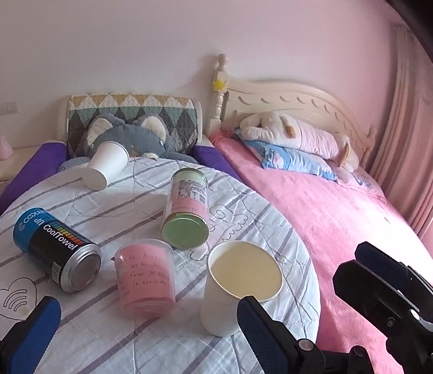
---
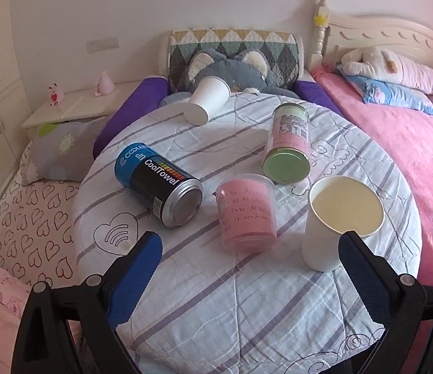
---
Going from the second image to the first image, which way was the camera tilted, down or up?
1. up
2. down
1
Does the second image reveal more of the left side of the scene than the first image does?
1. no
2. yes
2
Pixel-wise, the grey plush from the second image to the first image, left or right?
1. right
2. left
2
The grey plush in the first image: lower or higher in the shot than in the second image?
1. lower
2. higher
1
